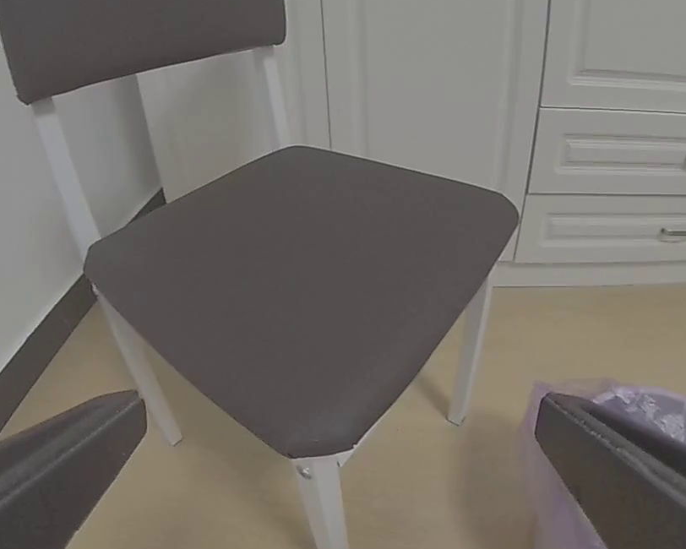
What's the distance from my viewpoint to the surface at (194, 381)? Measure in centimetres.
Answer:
About 33 cm from the camera.
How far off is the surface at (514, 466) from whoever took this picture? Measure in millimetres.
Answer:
I'd say 684 mm.
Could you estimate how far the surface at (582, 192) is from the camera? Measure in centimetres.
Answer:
Roughly 83 cm.
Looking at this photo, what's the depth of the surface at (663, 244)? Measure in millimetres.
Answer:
The surface at (663, 244) sits about 889 mm away.
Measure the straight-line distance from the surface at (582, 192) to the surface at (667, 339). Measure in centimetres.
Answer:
My estimate is 39 cm.
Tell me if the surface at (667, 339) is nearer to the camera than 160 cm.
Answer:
Yep
